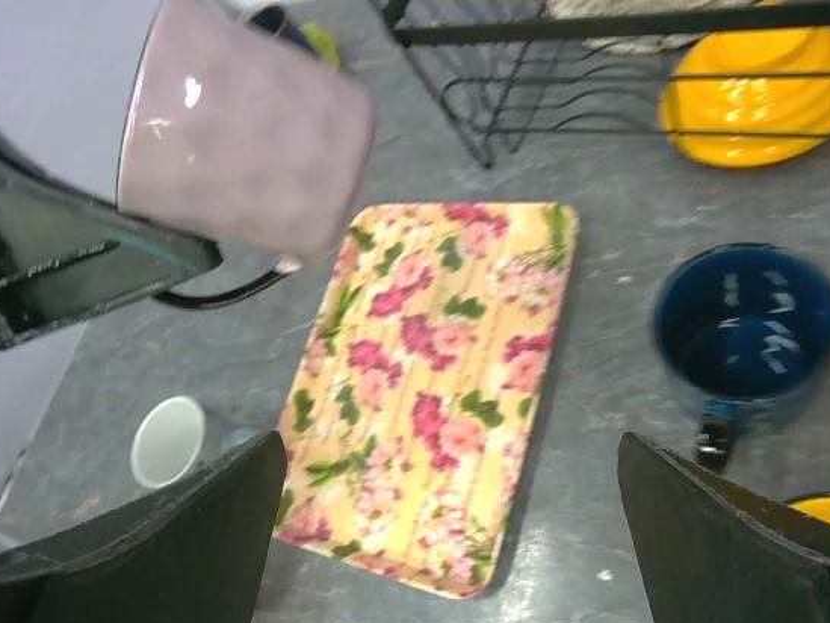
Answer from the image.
### Okay, and how long is the tray seen at [408, 415], in m?
0.297

### Identify whichever of the tray seen at [408, 415] and the blue mug seen at [749, 313] lies farther from the camera.
tray

### If I'm looking through this camera, how far away is the white cup seen at [180, 434], in m?
0.453

